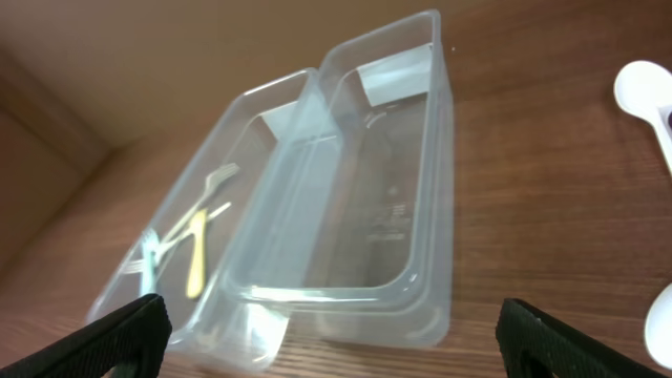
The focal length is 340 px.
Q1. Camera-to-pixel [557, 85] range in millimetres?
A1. About 337 mm from the camera.

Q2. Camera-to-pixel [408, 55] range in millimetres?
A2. About 388 mm from the camera.

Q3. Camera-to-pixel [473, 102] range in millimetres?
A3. About 379 mm from the camera.

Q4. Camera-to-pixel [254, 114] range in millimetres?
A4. About 449 mm from the camera.

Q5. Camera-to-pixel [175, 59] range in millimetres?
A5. About 717 mm from the camera.

